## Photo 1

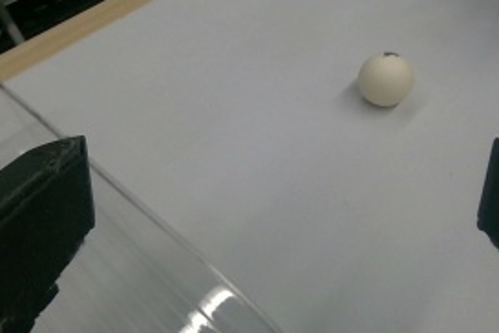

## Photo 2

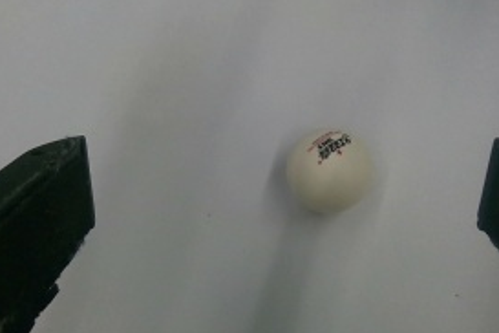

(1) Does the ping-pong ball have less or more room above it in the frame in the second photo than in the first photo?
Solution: More.
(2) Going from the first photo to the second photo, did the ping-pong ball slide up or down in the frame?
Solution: Down.
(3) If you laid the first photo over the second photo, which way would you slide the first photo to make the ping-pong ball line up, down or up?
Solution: Down.
